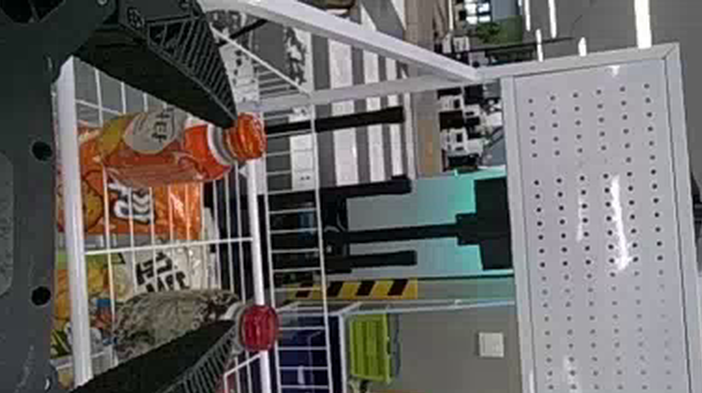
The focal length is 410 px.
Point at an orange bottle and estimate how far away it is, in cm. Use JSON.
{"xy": [165, 148], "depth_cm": 32.0}
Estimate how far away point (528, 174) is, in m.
0.476
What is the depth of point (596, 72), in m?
0.460
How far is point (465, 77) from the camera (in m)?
0.474
